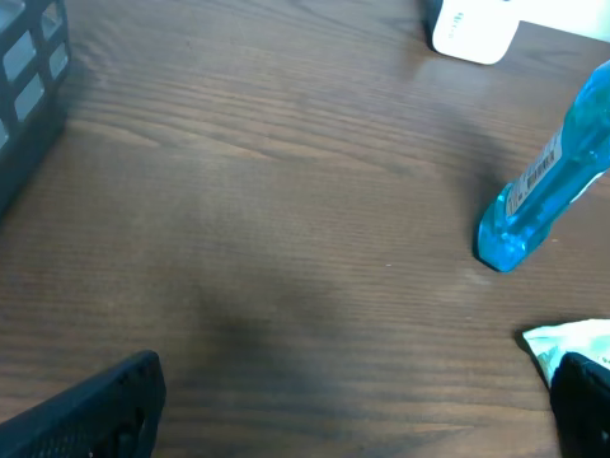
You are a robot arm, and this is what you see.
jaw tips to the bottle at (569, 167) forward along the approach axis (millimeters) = 137
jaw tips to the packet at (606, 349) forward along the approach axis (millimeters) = 104
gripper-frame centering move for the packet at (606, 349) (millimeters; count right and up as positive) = (140, -87)
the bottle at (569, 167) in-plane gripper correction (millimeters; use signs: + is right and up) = (113, 7)
